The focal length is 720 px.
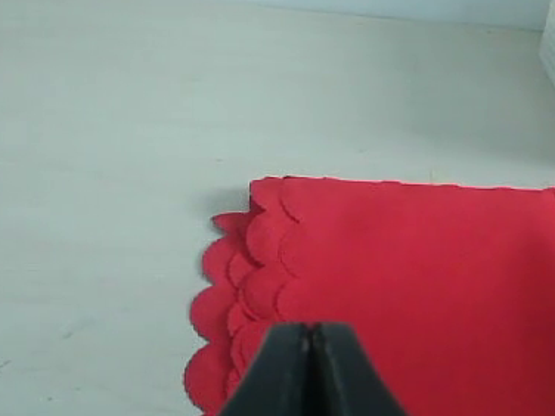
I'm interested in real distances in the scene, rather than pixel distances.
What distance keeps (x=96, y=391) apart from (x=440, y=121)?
31.8 centimetres

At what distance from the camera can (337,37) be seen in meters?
0.623

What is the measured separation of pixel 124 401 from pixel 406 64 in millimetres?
386

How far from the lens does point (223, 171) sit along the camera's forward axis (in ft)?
1.470

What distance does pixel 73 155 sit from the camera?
44.8 cm

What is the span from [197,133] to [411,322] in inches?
8.16

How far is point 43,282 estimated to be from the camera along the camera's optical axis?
361 mm

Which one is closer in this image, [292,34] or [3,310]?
[3,310]

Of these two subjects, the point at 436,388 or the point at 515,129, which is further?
the point at 515,129

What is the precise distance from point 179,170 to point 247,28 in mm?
220

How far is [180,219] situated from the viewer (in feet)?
1.340

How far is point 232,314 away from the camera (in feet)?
1.129

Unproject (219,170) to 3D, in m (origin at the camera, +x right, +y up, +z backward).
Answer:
(-0.036, 0.023, -0.449)

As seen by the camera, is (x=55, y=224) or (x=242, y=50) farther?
(x=242, y=50)

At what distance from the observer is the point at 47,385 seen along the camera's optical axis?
1.029 ft

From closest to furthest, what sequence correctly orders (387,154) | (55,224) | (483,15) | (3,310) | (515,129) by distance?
(3,310)
(55,224)
(387,154)
(515,129)
(483,15)

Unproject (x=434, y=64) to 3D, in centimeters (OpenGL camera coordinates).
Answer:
(13.1, 12.0, -59.8)

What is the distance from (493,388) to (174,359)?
141 millimetres

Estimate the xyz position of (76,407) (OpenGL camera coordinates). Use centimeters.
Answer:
(-8.2, -8.2, -30.6)

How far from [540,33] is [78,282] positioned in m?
0.503

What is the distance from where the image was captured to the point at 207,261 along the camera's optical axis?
1.239ft

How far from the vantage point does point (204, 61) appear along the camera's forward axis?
564 mm

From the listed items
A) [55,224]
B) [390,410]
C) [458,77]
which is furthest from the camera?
[458,77]
